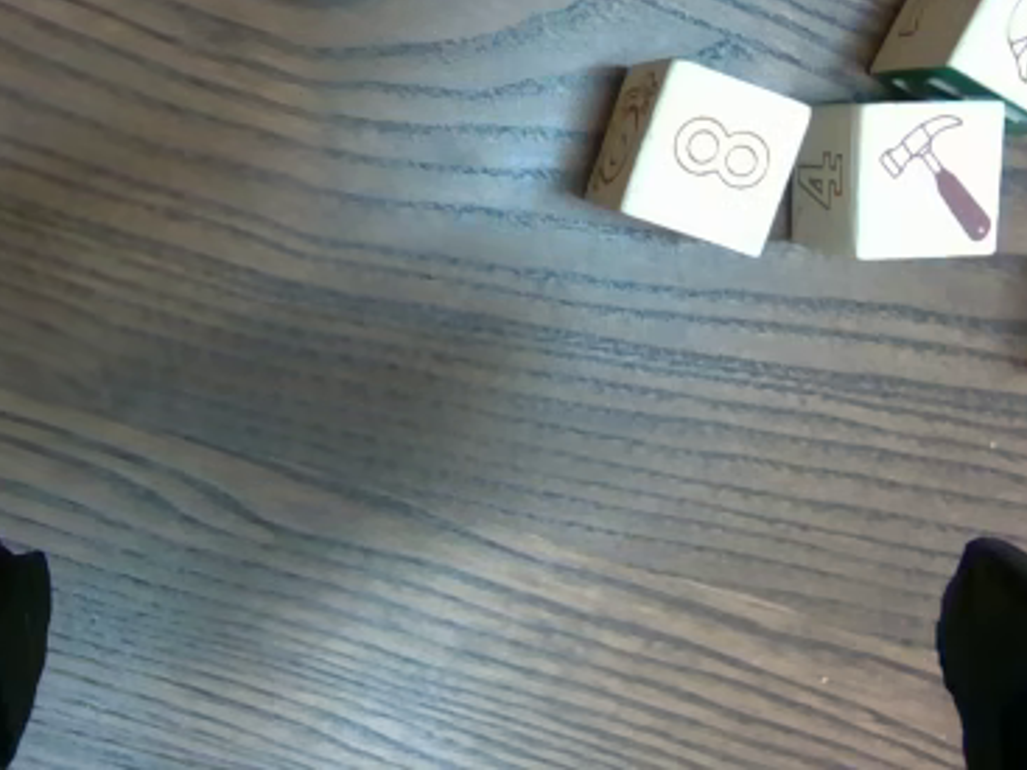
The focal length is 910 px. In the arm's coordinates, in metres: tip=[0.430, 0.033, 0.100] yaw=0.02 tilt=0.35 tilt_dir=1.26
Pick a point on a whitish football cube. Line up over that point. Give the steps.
Whitish football cube: pixel (692, 169)
Spot straight below the gripper: (394, 359)
Gap right in the image ≈ 0.054 m
Gap up in the image ≈ 0.043 m
Image right, in the arm's axes = (cos(yaw), sin(yaw)) = (cos(0.02), sin(0.02)) = (1.000, 0.020)
Image up, in the arm's axes = (-sin(yaw), cos(yaw)) = (-0.020, 1.000)
Move = gap right * image right + gap up * image up = 0.054 * (1.000, 0.020) + 0.043 * (-0.020, 1.000) = (0.053, 0.044) m
New position = tip + move = (0.430, 0.033) + (0.053, 0.044) = (0.483, 0.077) m
Distance to move = sqrt(0.053^2 + 0.044^2) = 0.069 m
Lined up to begin with (within 0.02 m)? 0.069 >= 0.02, so no
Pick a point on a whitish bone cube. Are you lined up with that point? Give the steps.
Whitish bone cube: pixel (896, 166)
Spot straight below the gripper: (394, 359)
Gap right in the image ≈ 0.097 m
Gap up in the image ≈ 0.043 m
Image right, in the arm's axes = (cos(yaw), sin(yaw)) = (cos(0.02), sin(0.02)) = (1.000, 0.020)
Image up, in the arm's axes = (-sin(yaw), cos(yaw)) = (-0.020, 1.000)
Move = gap right * image right + gap up * image up = 0.097 * (1.000, 0.020) + 0.043 * (-0.020, 1.000) = (0.096, 0.045) m
New position = tip + move = (0.430, 0.033) + (0.096, 0.045) = (0.526, 0.078) m
Distance to move = sqrt(0.096^2 + 0.045^2) = 0.106 m
Lined up (within 0.02 m)? 0.106 >= 0.02, so no
